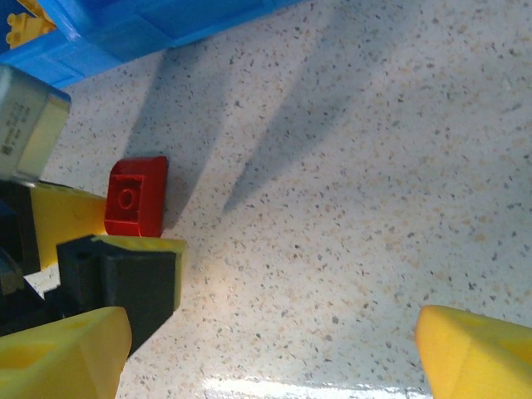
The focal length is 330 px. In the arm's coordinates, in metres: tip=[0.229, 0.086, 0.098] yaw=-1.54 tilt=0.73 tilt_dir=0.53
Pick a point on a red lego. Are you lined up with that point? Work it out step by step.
Red lego: at (137, 179)
Where the gripper would land if lowered vertically: (336, 292)
Gap right in the picture ≈ -0.121 m
Gap up in the picture ≈ 0.070 m
Picture right, in the arm's axes = (cos(yaw), sin(yaw)) = (cos(-1.54), sin(-1.54)) = (0.031, -1.000)
Picture up, in the arm's axes = (-sin(yaw), cos(yaw)) = (1.000, 0.031)
Move = gap right × picture right + gap up × picture up = -0.121 × (0.031, -1.000) + 0.070 × (1.000, 0.031) = (0.066, 0.123) m
Goal = tip + move = (0.229, 0.086) + (0.066, 0.123) = (0.295, 0.209) m
Distance to move = √(0.066² + 0.123²) = 0.140 m
Lined up (within 0.02 m)? 0.140 ≥ 0.02, so no
